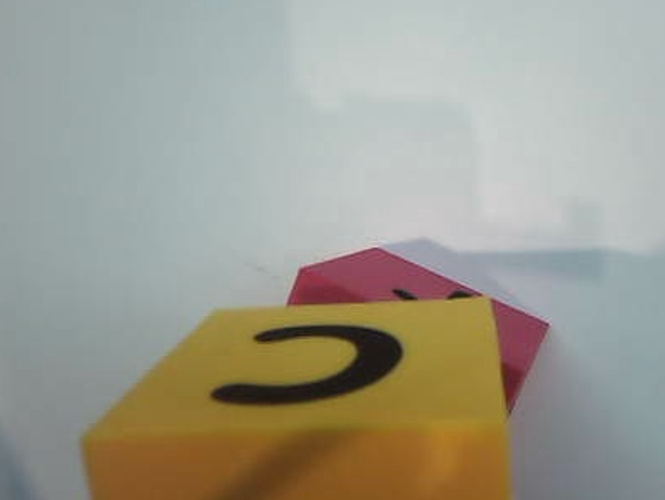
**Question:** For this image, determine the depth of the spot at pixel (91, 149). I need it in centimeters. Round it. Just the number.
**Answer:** 23

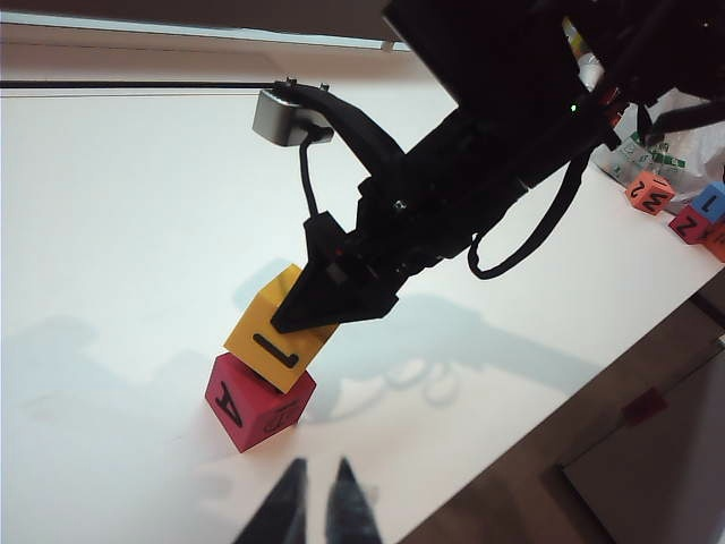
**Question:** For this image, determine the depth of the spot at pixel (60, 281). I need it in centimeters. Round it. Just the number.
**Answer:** 39

